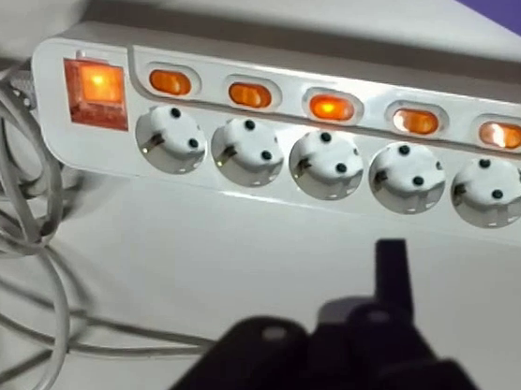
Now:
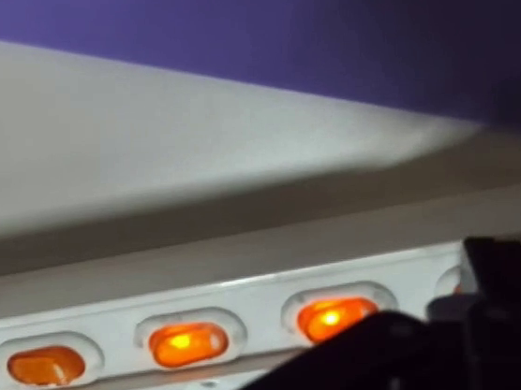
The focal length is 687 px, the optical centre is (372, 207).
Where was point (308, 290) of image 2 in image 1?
[406, 100]
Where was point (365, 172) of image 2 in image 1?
[453, 50]
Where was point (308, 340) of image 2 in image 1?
[394, 128]
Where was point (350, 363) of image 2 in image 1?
on the gripper
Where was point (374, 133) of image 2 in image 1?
[467, 28]
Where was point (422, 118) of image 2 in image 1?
[496, 29]
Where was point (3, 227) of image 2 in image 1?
[237, 13]
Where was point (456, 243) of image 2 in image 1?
[494, 97]
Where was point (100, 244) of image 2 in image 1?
[287, 42]
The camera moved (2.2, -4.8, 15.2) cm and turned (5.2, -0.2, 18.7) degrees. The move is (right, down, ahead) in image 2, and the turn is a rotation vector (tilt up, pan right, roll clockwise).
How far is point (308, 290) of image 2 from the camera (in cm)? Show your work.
Same point in image 1: (406, 100)
Lens distortion: small
With the camera's turn undone = (406, 100) rotated by (-5.2, 0.2, -18.7) degrees = (382, 156)
Disparity in y = 156 − 290 = -134 px
Pixels from centre = 156 − 207 = -51 px
Depth = (focal length × move down − pixels from centre × move ahead) / disparity = (687 × (-4.8) − (-51) × 15.2) / (-134) = (-3297.6 − (-775.2)) / (-134) = -2522.4 / (-134) = 18.8 cm
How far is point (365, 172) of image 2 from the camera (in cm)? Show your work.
Same point in image 1: (453, 50)
Lens distortion: small
With the camera's turn undone = (453, 50) rotated by (-5.2, 0.2, -18.7) degrees = (410, 96)
Disparity in y = 96 − 172 = -76 px
Pixels from centre = 96 − 207 = -111 px
Depth = (focal length × move down − pixels from centre × move ahead) / disparity = (687 × (-4.8) − (-111) × 15.2) / (-76) = (-3297.6 − (-1687.2)) / (-76) = -1610.4 / (-76) = 21.2 cm
